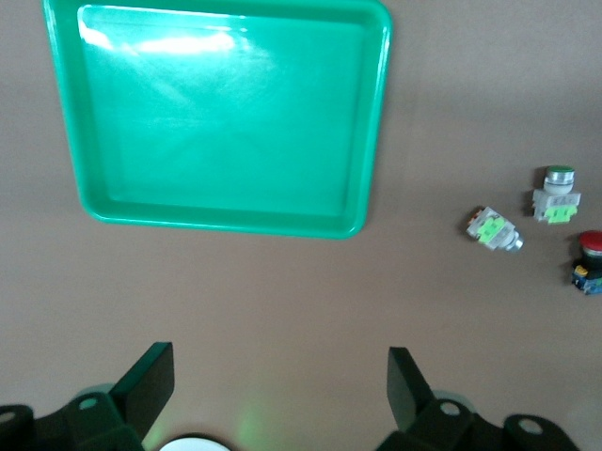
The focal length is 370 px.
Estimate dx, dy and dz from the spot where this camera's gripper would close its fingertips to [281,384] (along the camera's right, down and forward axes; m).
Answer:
(-0.025, 0.183, 0.410)

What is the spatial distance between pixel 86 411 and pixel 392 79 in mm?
392

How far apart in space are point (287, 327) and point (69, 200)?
331mm

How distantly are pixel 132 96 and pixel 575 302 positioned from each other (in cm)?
63.2

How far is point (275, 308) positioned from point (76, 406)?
41.8cm

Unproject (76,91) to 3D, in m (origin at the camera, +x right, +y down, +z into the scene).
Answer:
(-0.243, -0.148, 0.386)

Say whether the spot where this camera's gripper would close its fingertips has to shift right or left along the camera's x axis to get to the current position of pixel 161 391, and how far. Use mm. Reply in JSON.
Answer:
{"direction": "left", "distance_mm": 45}

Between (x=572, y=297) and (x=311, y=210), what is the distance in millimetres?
387

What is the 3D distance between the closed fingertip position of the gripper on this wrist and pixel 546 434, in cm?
10.2

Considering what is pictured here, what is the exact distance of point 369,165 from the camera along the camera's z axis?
0.403 metres

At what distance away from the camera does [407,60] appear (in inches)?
15.08

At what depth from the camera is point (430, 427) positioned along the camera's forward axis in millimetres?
95

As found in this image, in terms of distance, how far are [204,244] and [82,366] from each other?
305mm

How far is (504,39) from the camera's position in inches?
14.73

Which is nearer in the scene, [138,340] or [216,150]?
[216,150]

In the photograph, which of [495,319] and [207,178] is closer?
[207,178]

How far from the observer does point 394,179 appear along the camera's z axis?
437mm

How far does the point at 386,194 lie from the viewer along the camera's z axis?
1.459ft

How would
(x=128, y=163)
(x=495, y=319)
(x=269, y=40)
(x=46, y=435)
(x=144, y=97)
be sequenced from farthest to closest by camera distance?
(x=495, y=319) → (x=128, y=163) → (x=144, y=97) → (x=269, y=40) → (x=46, y=435)

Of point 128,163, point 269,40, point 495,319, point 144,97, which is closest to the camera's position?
point 269,40

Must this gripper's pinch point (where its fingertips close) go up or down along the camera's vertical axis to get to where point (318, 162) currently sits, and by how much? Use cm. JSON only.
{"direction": "up", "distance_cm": 14.1}

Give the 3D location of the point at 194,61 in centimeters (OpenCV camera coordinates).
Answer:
(-11.6, -17.8, 38.4)

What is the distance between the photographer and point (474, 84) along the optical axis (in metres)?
0.392

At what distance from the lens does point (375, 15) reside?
34.5 centimetres

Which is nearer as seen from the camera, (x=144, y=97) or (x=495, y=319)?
(x=144, y=97)

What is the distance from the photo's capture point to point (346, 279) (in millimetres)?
494

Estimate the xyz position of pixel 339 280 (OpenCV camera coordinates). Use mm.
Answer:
(48, 69, 495)
